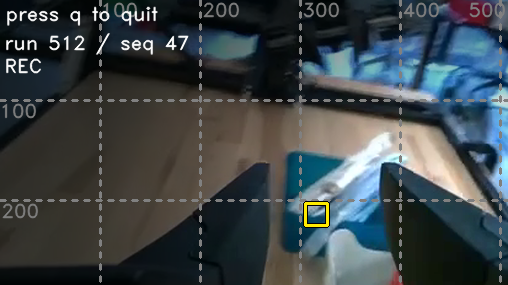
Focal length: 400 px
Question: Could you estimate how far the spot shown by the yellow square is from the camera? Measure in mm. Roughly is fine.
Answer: 438

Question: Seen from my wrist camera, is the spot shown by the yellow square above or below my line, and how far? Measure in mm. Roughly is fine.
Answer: down by 205

